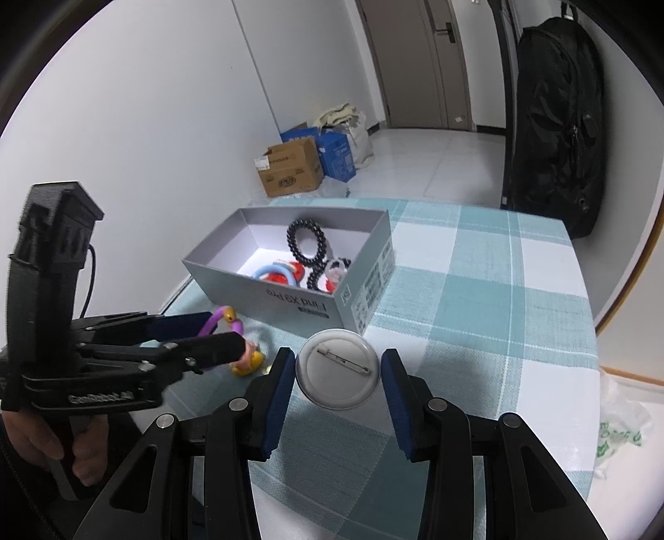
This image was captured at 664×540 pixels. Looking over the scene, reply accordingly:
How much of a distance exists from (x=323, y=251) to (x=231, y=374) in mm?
140

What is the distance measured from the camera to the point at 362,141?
1.400m

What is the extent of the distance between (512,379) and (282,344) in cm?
17.7

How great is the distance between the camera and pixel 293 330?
0.203 meters

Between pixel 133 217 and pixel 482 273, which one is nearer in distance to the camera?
pixel 482 273

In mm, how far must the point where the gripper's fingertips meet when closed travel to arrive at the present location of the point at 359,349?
13

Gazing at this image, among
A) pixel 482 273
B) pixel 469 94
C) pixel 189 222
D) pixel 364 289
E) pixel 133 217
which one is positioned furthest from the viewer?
pixel 469 94

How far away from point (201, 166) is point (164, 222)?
0.283 m

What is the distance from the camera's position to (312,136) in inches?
42.60

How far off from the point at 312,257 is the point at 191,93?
1.055 m

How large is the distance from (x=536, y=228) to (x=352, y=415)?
0.272 m

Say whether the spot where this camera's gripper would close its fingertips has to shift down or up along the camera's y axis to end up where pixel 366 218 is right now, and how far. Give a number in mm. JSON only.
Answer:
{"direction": "up", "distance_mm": 95}

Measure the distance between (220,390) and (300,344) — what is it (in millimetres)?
79

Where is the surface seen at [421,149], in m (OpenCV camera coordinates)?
(0.591, -1.003, 1.587)

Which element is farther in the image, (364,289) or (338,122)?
(338,122)

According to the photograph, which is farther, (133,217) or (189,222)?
(189,222)

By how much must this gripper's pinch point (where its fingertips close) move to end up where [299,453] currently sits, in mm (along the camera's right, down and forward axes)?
(-26, 68, 8)

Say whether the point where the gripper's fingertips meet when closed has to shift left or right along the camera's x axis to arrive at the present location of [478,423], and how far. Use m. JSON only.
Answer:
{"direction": "right", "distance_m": 0.045}

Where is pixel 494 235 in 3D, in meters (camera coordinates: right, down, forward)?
(0.166, -0.056, 0.232)

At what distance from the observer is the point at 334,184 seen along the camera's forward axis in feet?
3.872

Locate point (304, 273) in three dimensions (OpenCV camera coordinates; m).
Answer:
(-0.035, -0.015, 0.259)

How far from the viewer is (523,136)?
1.017 ft

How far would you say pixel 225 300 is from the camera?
0.232m

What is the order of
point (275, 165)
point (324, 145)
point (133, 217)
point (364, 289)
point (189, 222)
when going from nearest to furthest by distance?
point (364, 289) → point (133, 217) → point (189, 222) → point (275, 165) → point (324, 145)

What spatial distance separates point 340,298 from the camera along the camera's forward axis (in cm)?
14.8

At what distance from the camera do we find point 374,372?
0.118m

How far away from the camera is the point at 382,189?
4.086 feet
